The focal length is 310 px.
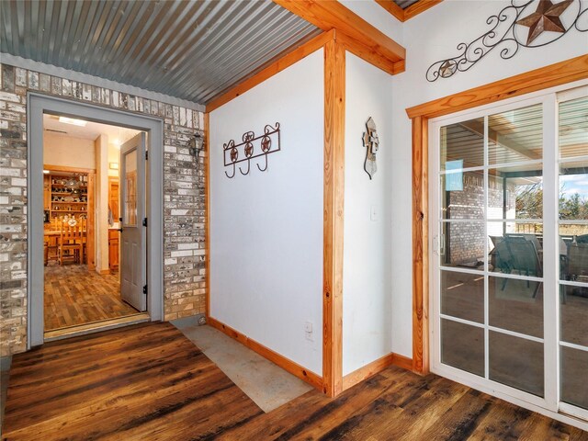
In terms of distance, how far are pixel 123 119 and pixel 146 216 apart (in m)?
1.07

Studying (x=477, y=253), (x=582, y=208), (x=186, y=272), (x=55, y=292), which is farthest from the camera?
(x=55, y=292)

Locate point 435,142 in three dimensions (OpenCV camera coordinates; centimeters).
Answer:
(111, -61, 245)

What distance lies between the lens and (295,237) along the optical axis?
2.50 m

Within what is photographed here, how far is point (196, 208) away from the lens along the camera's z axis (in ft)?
12.3

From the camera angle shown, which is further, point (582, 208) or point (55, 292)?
point (55, 292)

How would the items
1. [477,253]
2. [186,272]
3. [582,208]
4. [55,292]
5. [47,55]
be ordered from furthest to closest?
[55,292] > [186,272] > [47,55] > [477,253] > [582,208]

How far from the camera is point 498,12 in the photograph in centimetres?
203

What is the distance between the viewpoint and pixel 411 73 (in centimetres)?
252

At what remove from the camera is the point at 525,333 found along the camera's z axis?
79.7 inches

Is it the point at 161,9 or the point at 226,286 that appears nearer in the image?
the point at 161,9

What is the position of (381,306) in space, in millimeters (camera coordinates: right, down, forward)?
(720, 705, 2564)

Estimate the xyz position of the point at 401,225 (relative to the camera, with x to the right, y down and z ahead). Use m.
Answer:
(0.90, 0.04, 2.59)

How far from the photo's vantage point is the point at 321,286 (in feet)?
7.45

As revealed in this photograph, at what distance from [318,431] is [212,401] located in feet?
2.44

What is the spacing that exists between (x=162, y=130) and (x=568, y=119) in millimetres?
3572

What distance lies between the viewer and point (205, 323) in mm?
3727

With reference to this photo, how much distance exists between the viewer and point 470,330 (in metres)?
2.28

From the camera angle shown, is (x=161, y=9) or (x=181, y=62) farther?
(x=181, y=62)

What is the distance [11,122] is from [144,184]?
1260 millimetres

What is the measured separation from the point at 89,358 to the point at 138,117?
2.44 metres

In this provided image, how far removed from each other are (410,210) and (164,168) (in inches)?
105

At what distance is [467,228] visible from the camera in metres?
2.30
